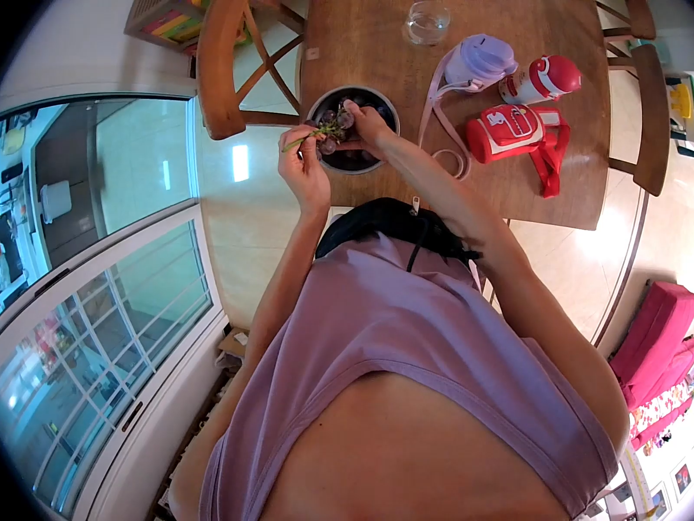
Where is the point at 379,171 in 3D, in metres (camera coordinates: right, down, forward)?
(0.067, -0.190, 0.549)

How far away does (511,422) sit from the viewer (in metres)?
0.13

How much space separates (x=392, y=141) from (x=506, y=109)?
10.22 inches

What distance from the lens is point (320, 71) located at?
48.0 cm

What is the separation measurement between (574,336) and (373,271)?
24.9 cm

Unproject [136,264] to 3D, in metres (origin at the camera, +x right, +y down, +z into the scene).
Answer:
(-1.262, 0.021, 1.224)

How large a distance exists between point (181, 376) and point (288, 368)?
1.37 metres

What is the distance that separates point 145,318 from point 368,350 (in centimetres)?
245.8

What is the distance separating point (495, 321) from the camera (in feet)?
0.67

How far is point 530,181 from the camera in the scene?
492 millimetres

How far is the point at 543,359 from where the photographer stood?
152 millimetres

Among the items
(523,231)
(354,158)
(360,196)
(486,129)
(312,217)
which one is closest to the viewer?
(312,217)

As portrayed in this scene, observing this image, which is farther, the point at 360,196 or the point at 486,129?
the point at 360,196

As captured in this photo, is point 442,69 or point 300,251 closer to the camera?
point 300,251

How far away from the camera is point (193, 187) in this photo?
1.36m

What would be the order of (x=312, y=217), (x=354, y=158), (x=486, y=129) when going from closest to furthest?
1. (x=312, y=217)
2. (x=486, y=129)
3. (x=354, y=158)

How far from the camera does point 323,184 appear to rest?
1.125ft

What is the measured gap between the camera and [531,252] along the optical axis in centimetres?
120.7

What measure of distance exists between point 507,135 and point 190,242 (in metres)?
1.59

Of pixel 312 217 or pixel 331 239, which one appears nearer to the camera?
pixel 312 217

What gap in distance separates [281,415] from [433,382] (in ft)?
0.40

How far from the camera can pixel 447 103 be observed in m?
0.46

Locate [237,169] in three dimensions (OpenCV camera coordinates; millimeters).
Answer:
(-1395, -1144, 3050)
